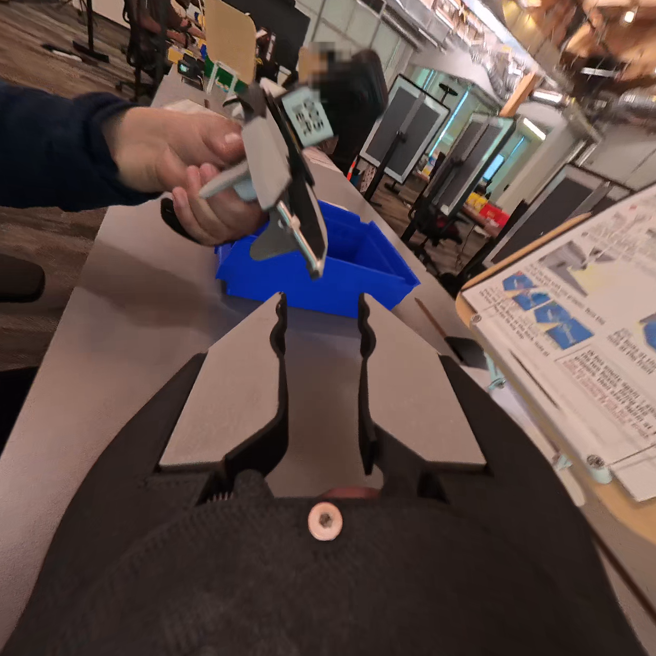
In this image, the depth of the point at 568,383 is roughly 32.1cm.
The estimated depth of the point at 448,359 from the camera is 9.4cm.
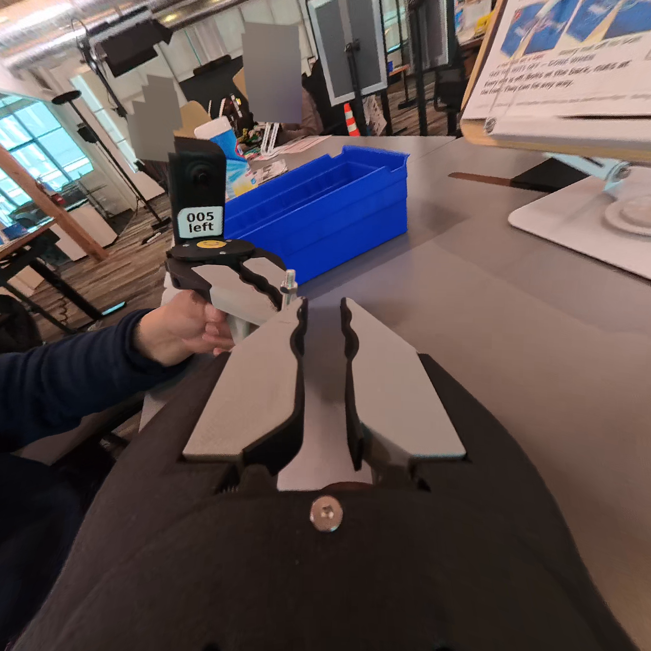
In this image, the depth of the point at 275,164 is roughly 116.4cm.
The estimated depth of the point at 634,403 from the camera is 17.0cm.
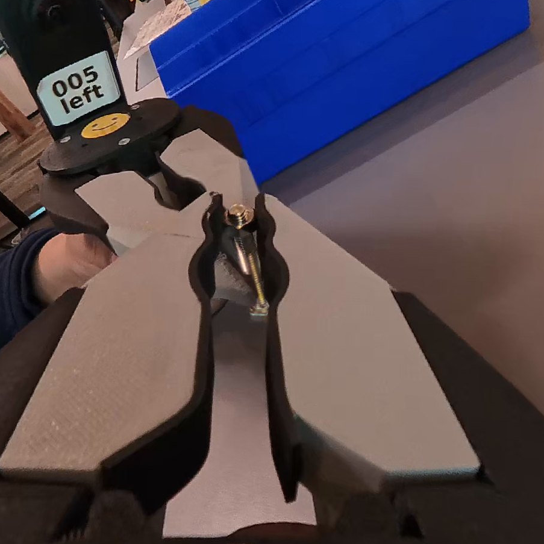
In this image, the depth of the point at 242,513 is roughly 21.7cm.
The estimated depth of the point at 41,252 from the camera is 31.6cm.
